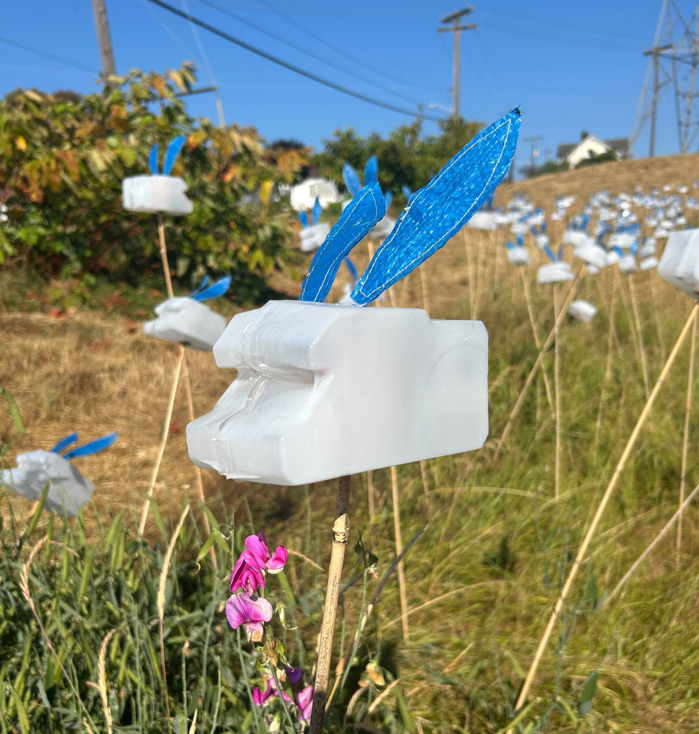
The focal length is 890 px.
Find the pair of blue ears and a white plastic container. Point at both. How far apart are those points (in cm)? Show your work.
Pair of blue ears: at (417, 217), depth: about 73.4 cm
White plastic container: at (343, 391), depth: about 69.1 cm
Offset across the image: about 15.5 cm
Depth offset = 73.4 - 69.1 = 4.3 cm
Straight-line distance = sqrt(offset across the image^2 + depth offset^2) = sqrt(15.5^2 + 4.3^2) = 16.1 cm
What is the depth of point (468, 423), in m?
0.739
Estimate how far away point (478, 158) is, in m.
0.730
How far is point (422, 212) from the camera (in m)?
0.733
